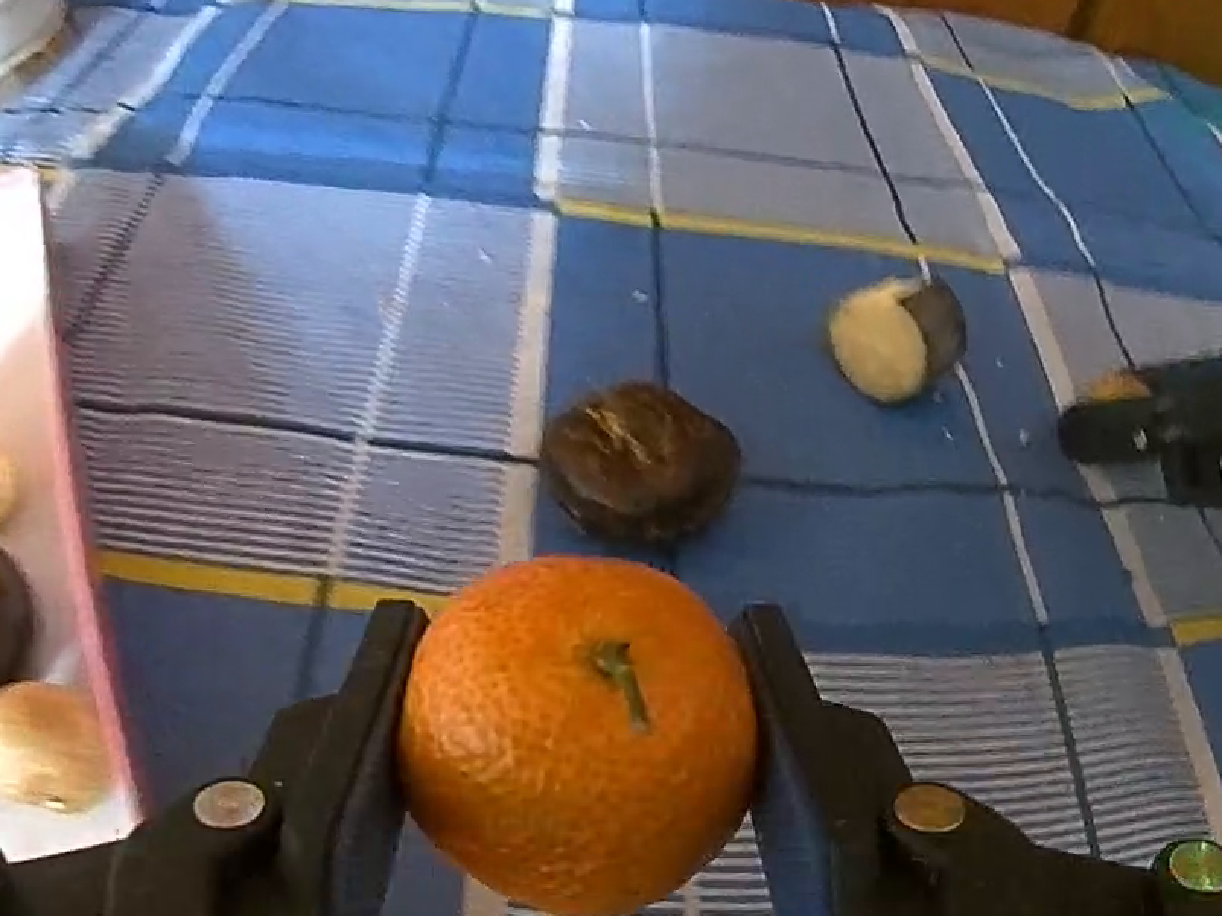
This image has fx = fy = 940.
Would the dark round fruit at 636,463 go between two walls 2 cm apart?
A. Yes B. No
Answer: B
